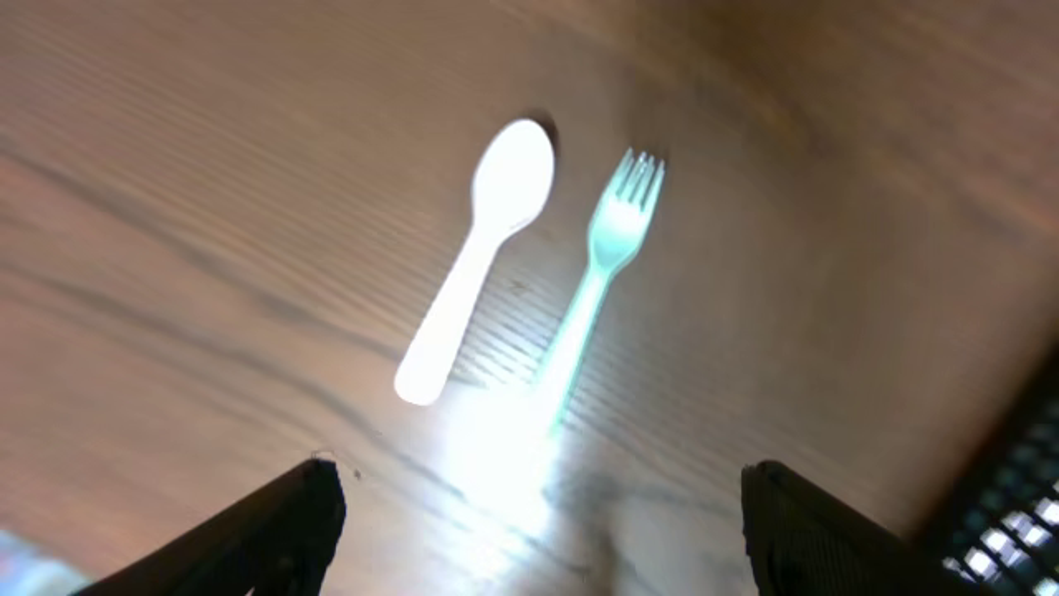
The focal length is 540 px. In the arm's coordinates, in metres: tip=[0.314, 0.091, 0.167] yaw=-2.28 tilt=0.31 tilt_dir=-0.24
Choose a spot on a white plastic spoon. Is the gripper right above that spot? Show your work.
White plastic spoon: pixel (517, 166)
Where the gripper would land: (584, 299)
Error right in the image ≈ -0.034 m
Error up in the image ≈ 0.066 m
Image right, in the arm's axes = (cos(yaw), sin(yaw)) = (cos(-2.28), sin(-2.28)) = (-0.651, -0.759)
Image up, in the arm's axes = (-sin(yaw), cos(yaw)) = (0.759, -0.651)
Move = error right · image right + error up · image up = -0.034 · (-0.651, -0.759) + 0.066 · (0.759, -0.651) = (0.072, -0.017) m
Target = tip + move = (0.314, 0.091) + (0.072, -0.017) = (0.386, 0.074) m
Length of the move = √(0.072² + (-0.017)²) = 0.074 m
Lined up (within 0.02 m)? 0.074 ≥ 0.02, so no
